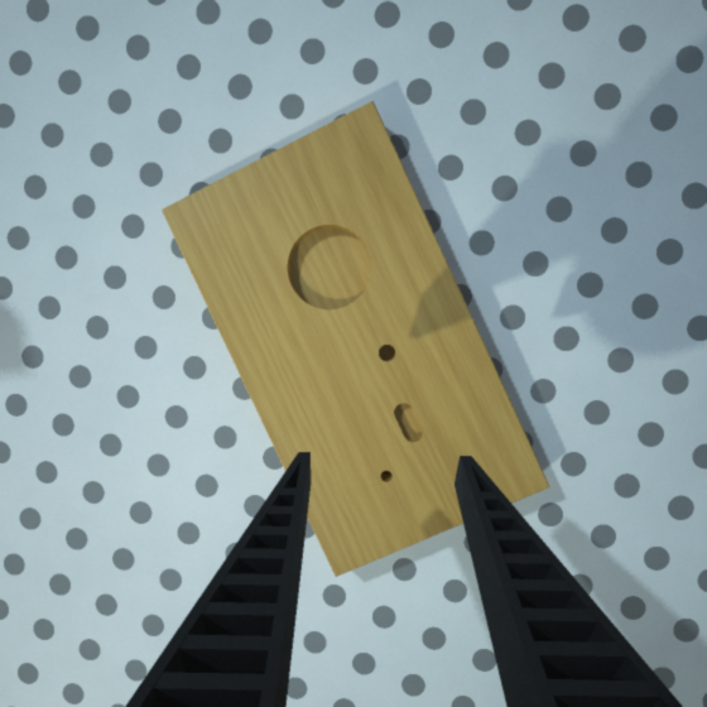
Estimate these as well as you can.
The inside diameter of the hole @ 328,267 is 3 cm.
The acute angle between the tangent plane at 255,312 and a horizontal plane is 0 degrees.
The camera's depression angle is 85 degrees.
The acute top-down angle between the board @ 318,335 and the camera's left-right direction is 65 degrees.
